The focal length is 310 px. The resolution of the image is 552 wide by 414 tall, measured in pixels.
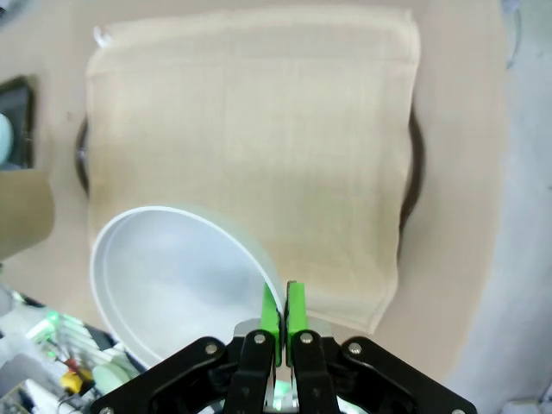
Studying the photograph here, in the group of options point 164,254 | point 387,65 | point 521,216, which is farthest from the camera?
point 521,216

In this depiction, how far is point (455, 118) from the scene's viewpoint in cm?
28.9

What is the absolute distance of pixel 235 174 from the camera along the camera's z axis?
0.34 metres

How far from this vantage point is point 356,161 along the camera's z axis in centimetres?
31.3

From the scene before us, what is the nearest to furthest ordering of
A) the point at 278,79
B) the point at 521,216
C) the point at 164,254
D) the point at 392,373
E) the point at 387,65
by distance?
the point at 392,373, the point at 164,254, the point at 387,65, the point at 278,79, the point at 521,216

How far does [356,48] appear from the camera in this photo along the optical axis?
0.28 metres

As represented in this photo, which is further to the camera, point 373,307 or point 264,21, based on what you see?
point 373,307

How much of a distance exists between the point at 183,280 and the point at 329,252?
0.20m

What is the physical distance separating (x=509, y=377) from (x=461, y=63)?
1793mm

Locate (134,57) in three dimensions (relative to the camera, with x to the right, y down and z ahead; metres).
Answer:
(-0.178, -0.195, 0.330)

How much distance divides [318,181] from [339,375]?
0.24 meters

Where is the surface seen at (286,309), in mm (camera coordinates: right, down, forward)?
(4, 41, 130)

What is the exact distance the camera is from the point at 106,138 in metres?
0.36

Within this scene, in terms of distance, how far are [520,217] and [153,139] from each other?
55.28 inches

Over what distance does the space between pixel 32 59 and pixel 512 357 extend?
2139mm

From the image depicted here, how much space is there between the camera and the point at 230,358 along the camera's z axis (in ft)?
0.33

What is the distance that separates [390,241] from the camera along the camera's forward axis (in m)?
0.31

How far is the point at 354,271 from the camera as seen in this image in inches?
12.75

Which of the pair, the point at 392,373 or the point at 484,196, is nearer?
the point at 392,373

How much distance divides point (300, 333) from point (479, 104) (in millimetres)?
318

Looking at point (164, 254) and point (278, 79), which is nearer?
point (164, 254)

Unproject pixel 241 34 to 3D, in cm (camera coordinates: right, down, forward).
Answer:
(-3.8, -19.3, 30.1)

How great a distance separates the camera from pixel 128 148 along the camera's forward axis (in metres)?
0.36
